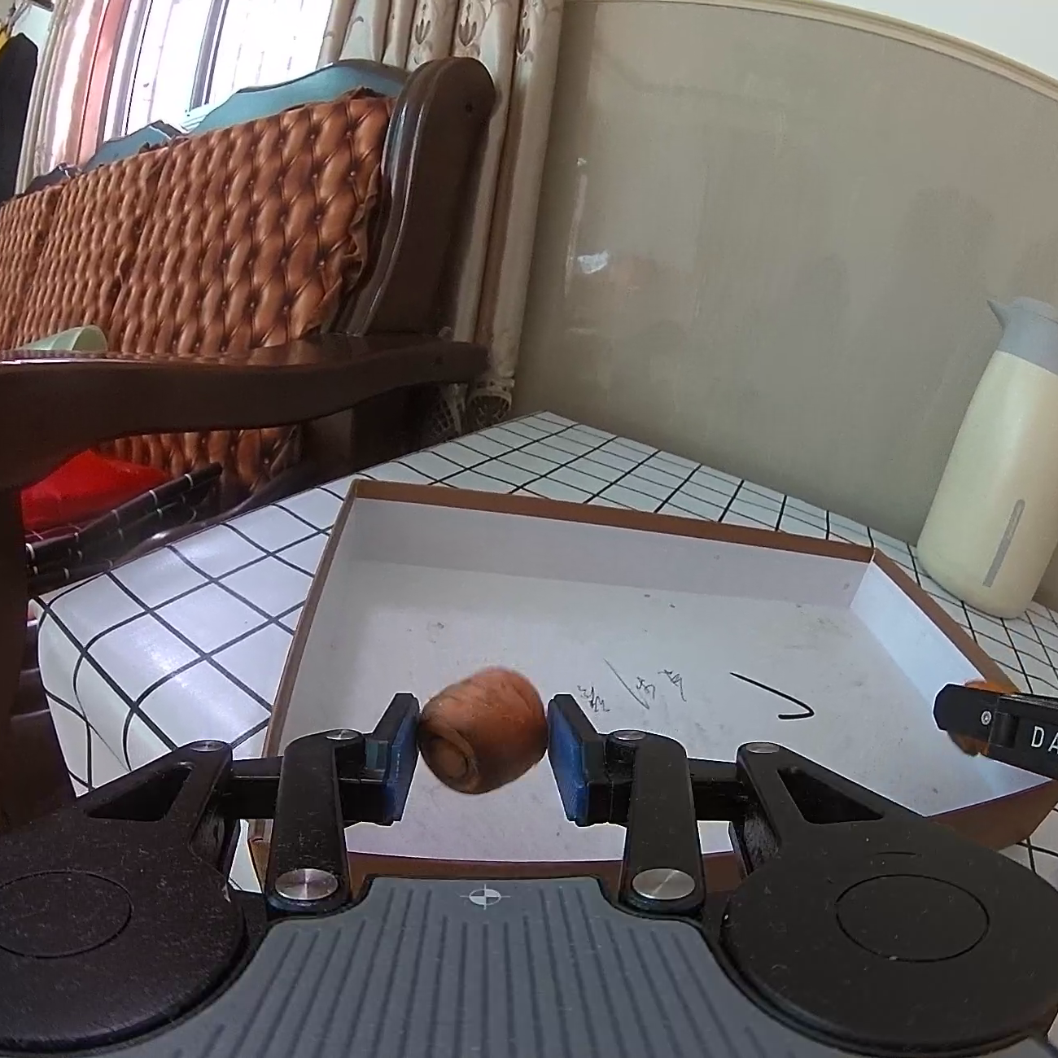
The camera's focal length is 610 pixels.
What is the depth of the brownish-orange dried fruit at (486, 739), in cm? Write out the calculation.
True size ≈ 2.6 cm
Edges: (459, 681), (508, 784)
Size in the image = √((508 - 459)² + (784 - 681)²) = 114 px
Distance = focal length × true size / size in the image = 610 × 2.6 / 114 = 13.9 cm
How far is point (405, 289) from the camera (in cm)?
57.1
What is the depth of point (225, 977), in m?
0.04
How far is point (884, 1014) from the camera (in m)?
0.03
